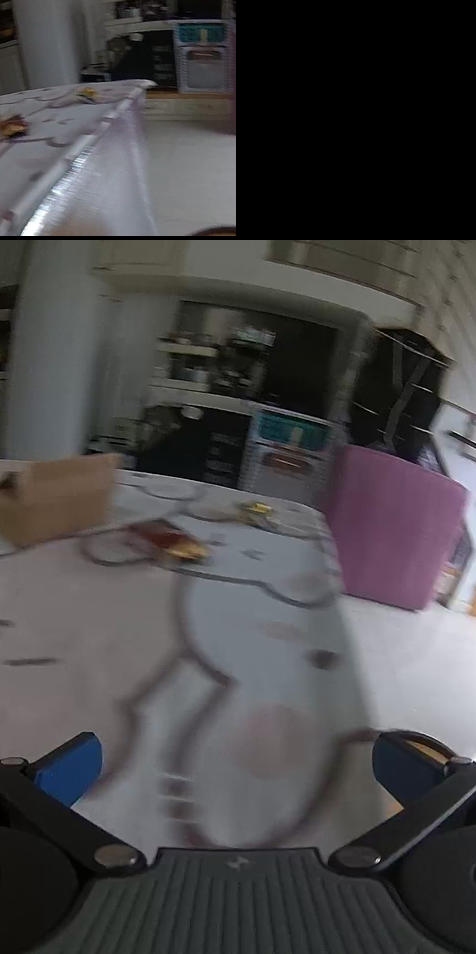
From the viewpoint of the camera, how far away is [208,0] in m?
2.225

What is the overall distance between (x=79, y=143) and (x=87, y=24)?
2.525 meters

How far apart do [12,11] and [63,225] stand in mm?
2622

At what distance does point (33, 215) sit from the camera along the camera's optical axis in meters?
0.282

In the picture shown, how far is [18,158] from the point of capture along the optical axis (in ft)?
1.377

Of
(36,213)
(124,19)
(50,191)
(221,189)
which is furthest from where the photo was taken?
(124,19)

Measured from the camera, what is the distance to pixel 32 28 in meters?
2.437

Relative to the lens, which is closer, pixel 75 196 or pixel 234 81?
pixel 75 196

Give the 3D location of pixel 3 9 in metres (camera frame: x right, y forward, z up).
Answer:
(-1.183, 2.533, 1.166)

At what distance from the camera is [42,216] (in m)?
0.293

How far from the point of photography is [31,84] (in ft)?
8.793

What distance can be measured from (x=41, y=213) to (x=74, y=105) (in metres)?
0.347

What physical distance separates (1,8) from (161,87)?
1.830 metres

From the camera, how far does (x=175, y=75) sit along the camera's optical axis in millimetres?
2224

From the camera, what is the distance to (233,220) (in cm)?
116.4

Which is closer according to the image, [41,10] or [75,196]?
[75,196]

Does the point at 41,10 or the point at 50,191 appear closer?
the point at 50,191

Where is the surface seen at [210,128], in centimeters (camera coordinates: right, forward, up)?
(72.8, 210.9, -7.1)

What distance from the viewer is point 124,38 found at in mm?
2294

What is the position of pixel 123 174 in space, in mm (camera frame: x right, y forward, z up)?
(10, 539, -111)

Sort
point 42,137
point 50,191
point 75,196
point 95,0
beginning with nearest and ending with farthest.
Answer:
point 50,191, point 75,196, point 42,137, point 95,0

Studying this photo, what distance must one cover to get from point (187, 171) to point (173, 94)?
803mm

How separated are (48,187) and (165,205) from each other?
3.759ft
